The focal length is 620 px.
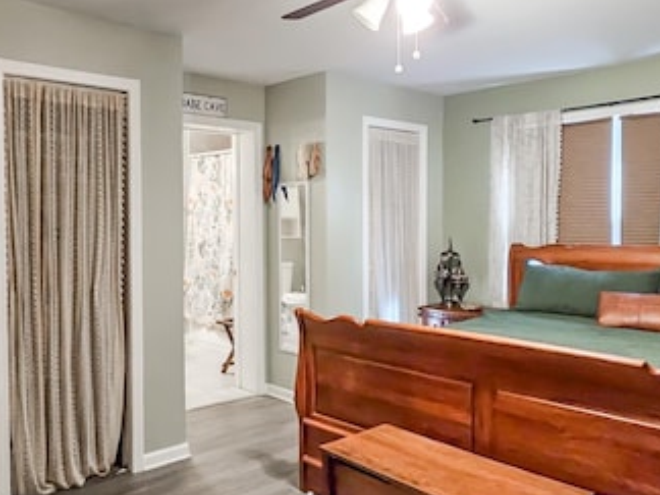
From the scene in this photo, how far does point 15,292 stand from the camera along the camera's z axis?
2.98 meters

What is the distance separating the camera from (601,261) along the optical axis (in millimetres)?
4257

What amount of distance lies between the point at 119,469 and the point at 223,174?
3.80m

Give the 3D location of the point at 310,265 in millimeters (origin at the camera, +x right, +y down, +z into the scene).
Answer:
(-146, 132, 4576)

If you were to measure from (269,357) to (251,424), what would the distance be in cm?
82

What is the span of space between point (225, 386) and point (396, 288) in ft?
5.37

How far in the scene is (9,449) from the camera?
2.93m

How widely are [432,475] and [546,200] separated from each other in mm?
3008

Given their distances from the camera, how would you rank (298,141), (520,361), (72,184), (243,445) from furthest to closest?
(298,141) → (243,445) → (72,184) → (520,361)

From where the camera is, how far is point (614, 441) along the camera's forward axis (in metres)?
2.06

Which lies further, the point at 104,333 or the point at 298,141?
the point at 298,141

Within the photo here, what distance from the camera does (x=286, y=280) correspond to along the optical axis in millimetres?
4808

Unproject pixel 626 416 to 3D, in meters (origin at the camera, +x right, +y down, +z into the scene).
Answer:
(0.95, 0.54, 2.04)

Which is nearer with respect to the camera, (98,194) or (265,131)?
(98,194)

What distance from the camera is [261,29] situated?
3.39m

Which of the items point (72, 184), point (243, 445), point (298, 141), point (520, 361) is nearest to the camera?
point (520, 361)

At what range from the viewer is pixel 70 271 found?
315 cm

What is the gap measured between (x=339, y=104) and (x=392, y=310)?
167 centimetres

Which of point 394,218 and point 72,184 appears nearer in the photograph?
point 72,184

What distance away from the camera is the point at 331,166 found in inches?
175

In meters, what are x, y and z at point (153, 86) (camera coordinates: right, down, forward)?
(-0.98, -0.90, 3.41)

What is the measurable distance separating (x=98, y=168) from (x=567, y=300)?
2.89 m

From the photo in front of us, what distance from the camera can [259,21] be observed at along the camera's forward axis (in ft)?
10.7
